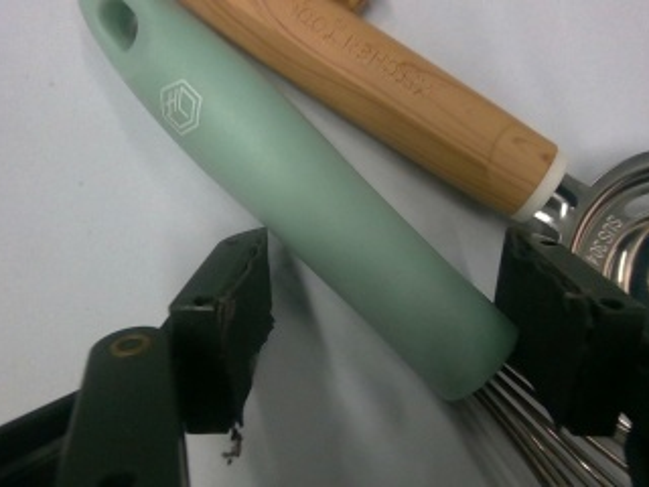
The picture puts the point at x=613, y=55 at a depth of 13.0 cm.
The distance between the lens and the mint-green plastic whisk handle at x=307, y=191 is 9.8 cm.
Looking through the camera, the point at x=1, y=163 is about 11.2 cm away.
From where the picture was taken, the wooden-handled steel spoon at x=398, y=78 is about 10.4 cm away.
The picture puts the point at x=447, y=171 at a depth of 10.8 cm.
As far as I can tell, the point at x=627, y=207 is 10.9 cm from the camera.
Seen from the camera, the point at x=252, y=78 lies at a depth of 10.5 cm.
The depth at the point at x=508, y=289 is 8.8 cm.
